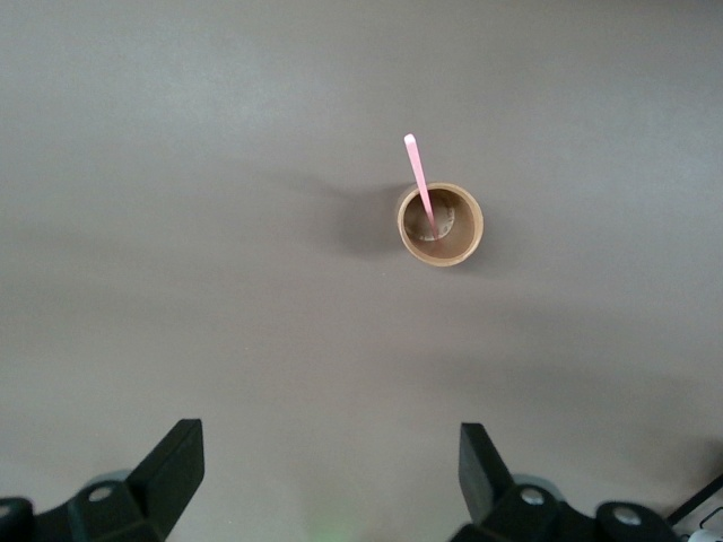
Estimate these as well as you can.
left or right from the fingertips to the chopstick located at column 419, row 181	Right.
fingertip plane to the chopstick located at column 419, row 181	0.24 metres.
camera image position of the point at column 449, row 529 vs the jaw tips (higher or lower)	Lower.
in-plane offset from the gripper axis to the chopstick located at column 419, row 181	0.06 metres to the right and 0.11 metres up.
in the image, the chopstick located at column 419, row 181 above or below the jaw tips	Above.
